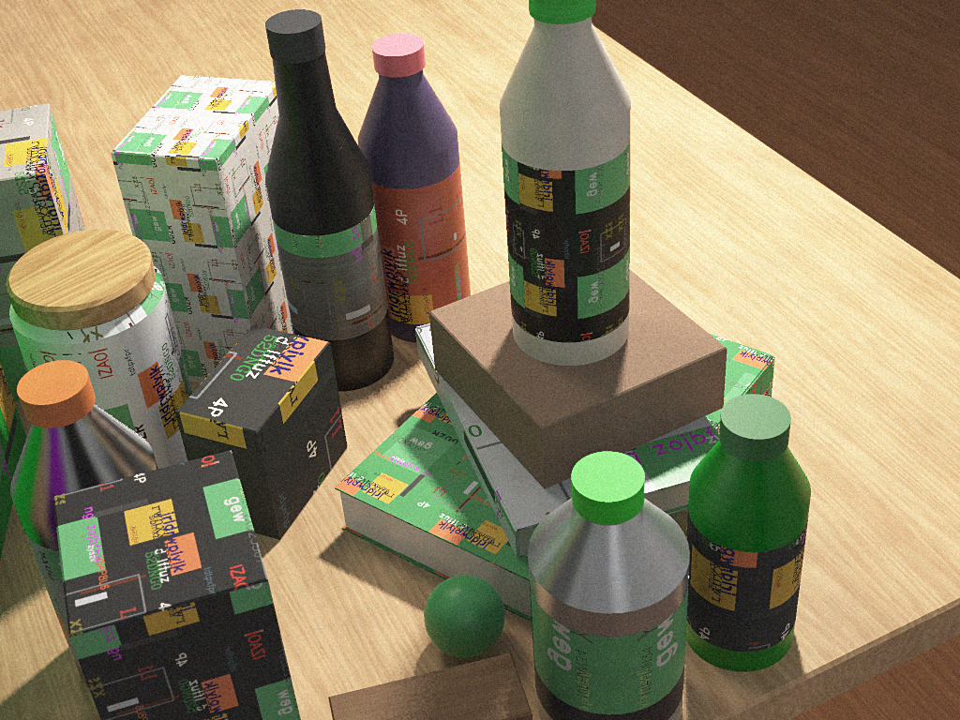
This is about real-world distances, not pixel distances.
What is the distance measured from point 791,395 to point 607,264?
203 mm

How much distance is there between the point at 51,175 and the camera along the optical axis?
783 mm

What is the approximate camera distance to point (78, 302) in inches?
26.83

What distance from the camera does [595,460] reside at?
562mm

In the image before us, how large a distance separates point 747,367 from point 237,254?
30.2cm

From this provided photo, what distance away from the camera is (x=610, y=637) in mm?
564

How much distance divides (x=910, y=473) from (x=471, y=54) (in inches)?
23.86

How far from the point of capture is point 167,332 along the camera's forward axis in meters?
0.725

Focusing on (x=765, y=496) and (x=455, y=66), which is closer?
(x=765, y=496)

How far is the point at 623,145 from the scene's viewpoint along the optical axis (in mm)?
633

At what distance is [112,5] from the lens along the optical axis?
1.329 m

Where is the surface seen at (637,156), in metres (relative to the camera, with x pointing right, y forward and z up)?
(0.121, 1.040, 0.156)

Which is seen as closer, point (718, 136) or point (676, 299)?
point (676, 299)

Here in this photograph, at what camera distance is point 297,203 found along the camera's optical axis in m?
0.756

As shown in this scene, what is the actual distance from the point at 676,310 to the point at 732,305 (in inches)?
6.60

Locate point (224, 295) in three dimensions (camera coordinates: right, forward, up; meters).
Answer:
(-0.151, 0.801, 0.038)

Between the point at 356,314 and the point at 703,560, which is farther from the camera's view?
the point at 356,314
